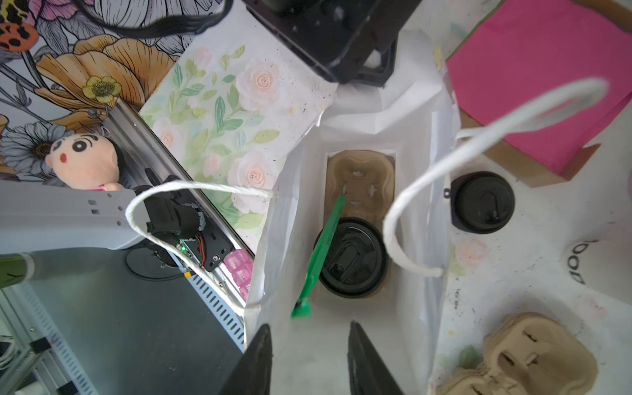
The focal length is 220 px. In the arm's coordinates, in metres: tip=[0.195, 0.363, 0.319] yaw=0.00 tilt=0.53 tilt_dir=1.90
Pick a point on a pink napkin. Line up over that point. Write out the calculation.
Pink napkin: pixel (539, 78)
Spot straight below the gripper: (343, 243)
Gap right in the picture: about 0.273 m
Gap up in the picture: about 0.228 m
Picture right, in the arm's axes = (cos(yaw), sin(yaw)) = (cos(0.00), sin(0.00)) = (1.000, 0.000)
Picture up, in the arm's axes = (-sin(yaw), cos(yaw)) = (0.000, 1.000)
Move = gap right * picture right + gap up * picture up = 0.273 * (1.000, 0.000) + 0.228 * (0.000, 1.000) = (0.273, 0.228) m
New position = tip + move = (0.195, 0.363) + (0.273, 0.228) = (0.468, 0.591) m
Distance to move = sqrt(0.273^2 + 0.228^2) = 0.356 m
Already lined up (within 0.02 m)? 0.356 >= 0.02, so no
